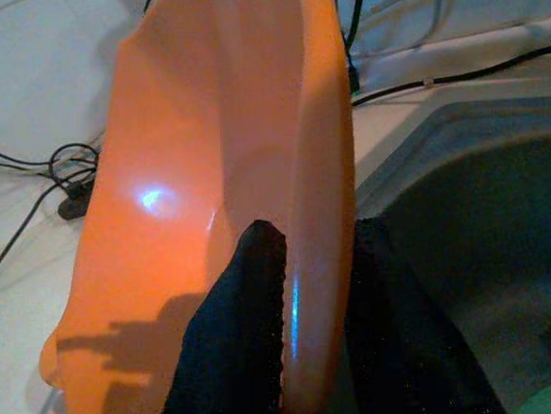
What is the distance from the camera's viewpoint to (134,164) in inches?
8.37

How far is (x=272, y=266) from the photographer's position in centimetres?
7.8

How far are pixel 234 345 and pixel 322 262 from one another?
0.020 meters

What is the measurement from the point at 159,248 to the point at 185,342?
14.9 cm

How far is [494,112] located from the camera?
318mm

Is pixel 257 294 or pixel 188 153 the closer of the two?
pixel 257 294

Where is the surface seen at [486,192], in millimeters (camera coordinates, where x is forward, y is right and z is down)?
(307, 177, -12)

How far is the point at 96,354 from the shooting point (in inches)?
7.33

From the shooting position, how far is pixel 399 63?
1.448 ft

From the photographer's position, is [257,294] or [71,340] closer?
[257,294]

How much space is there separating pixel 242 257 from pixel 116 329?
144 millimetres

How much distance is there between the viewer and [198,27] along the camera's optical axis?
0.533 ft

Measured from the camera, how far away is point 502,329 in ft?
1.137

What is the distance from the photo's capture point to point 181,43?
0.575 feet

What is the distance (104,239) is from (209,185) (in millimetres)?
67

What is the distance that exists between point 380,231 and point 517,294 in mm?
340

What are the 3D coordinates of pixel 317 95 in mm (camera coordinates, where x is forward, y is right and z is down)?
(71, 8, -21)

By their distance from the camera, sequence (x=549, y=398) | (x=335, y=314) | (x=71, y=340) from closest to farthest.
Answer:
(x=335, y=314)
(x=71, y=340)
(x=549, y=398)

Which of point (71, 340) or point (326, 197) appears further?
point (71, 340)

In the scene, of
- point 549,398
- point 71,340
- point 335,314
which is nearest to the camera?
point 335,314

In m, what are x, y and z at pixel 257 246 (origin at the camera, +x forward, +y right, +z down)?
(0.083, -0.004, 0.009)

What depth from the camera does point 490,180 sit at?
0.992 ft

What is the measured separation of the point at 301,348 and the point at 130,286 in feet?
0.534
